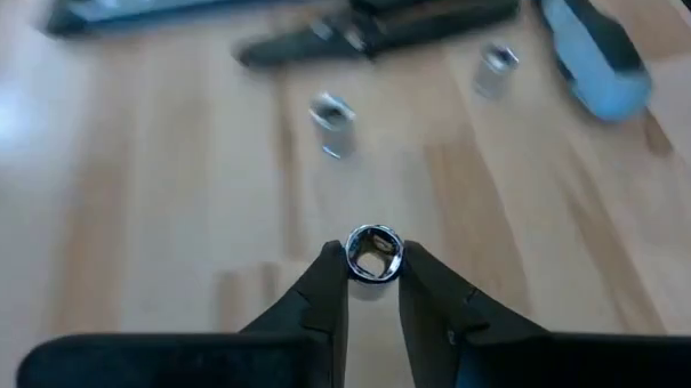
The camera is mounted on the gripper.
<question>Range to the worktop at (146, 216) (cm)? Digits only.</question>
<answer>18.2</answer>
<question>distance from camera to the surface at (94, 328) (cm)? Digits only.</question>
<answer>16.0</answer>
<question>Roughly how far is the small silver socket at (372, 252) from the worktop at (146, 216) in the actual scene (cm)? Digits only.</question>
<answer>13.4</answer>
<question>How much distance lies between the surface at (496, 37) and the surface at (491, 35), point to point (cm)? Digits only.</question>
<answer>0.3</answer>
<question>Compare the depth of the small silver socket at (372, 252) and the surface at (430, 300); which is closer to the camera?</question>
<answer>surface at (430, 300)</answer>
